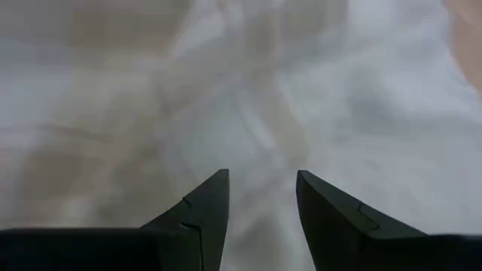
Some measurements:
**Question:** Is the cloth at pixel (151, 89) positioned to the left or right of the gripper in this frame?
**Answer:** left

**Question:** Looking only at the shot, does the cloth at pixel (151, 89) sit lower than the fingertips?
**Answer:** no

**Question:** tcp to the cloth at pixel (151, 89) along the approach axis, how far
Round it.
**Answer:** 2 inches

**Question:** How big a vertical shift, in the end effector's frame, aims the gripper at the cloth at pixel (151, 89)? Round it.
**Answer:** up 1 inch

